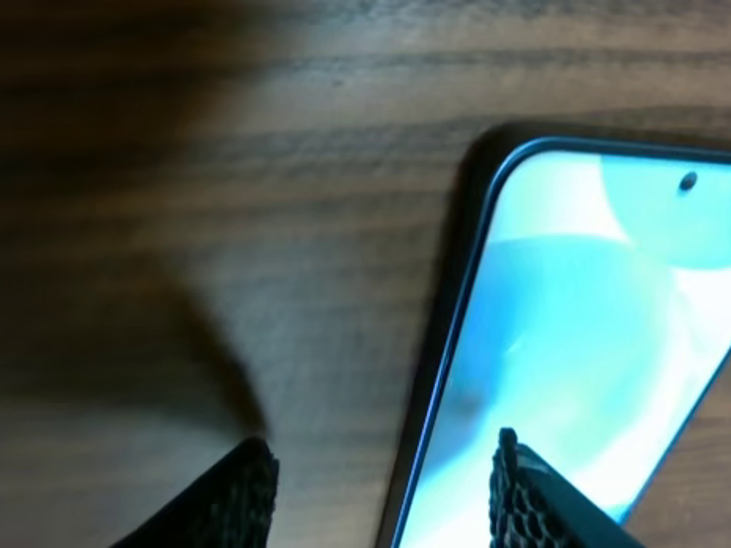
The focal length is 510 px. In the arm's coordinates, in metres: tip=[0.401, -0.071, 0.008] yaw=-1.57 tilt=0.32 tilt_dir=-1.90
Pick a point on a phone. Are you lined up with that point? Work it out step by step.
Phone: at (626, 238)
Going straight down, the gripper lands at: (367, 417)
Error right in the picture ≈ 0.046 m
Error up in the picture ≈ 0.039 m
Picture right, in the arm's axes = (cos(yaw), sin(yaw)) = (cos(-1.57), sin(-1.57)) = (0.001, -1.000)
Picture up, in the arm's axes = (-sin(yaw), cos(yaw)) = (1.000, 0.001)
Move = error right · picture right + error up · picture up = 0.046 · (0.001, -1.000) + 0.039 · (1.000, 0.001) = (0.039, -0.046) m
New position = tip + move = (0.401, -0.071) + (0.039, -0.046) = (0.440, -0.117) m
Length of the move = √(0.039² + (-0.046)²) = 0.060 m
Lined up (within 0.02 m)? 0.060 ≥ 0.02, so no
